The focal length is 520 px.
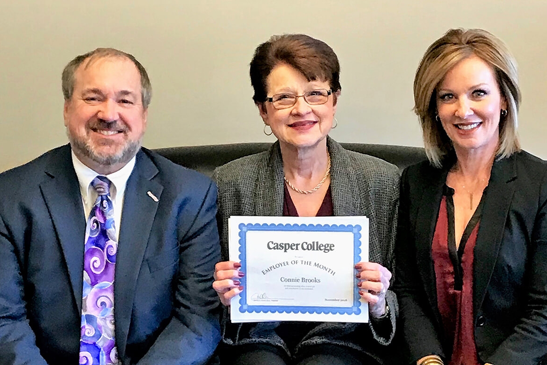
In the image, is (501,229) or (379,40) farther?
(379,40)

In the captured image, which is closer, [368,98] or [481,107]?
[481,107]

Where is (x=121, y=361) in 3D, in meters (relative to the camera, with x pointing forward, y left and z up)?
(1.57, 0.45, -0.54)

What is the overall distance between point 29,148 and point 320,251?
5.59ft

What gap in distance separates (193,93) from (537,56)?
1.53 m

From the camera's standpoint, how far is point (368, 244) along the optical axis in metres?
1.51

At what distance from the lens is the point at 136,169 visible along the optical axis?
164 cm

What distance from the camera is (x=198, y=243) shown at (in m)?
1.64

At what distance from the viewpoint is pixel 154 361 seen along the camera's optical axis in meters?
1.49

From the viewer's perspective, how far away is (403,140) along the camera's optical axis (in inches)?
96.3

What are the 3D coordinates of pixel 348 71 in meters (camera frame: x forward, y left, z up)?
(2.37, -0.34, 0.50)

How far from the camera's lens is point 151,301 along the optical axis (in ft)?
5.18

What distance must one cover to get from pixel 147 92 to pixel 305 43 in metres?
0.53

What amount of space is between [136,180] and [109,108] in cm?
24

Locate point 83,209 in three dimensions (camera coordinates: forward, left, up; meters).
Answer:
(1.56, 0.57, -0.08)

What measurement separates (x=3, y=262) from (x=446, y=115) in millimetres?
1360

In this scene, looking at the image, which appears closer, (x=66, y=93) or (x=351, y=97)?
(x=66, y=93)

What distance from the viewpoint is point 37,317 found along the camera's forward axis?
5.03 feet

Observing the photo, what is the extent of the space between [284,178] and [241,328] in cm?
52

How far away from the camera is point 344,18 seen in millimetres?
2314

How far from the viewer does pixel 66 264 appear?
1.50m
